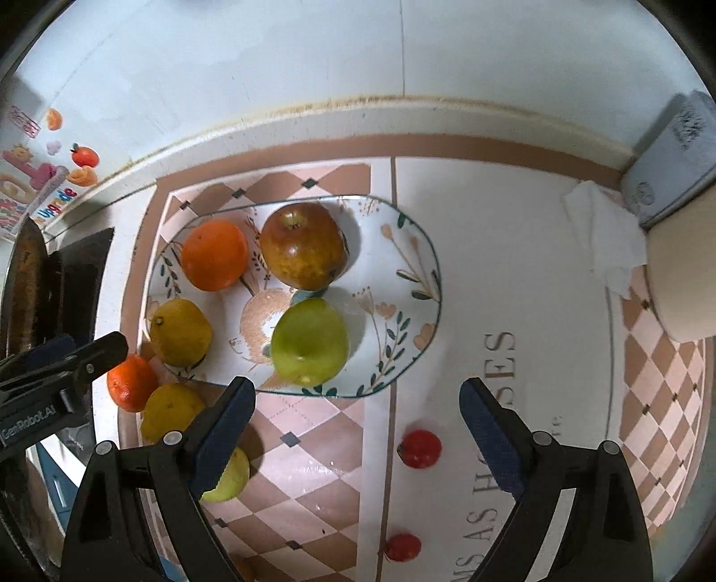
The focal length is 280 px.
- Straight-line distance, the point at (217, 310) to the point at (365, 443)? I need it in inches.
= 6.8
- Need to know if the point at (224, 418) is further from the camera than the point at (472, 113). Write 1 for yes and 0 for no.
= 0
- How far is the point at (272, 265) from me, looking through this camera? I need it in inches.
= 7.1
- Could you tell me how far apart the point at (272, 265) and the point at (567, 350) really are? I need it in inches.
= 9.9
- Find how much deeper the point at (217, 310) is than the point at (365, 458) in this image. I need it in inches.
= 1.3
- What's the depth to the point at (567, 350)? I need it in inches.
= 7.4
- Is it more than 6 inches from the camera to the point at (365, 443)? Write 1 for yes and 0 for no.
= 1
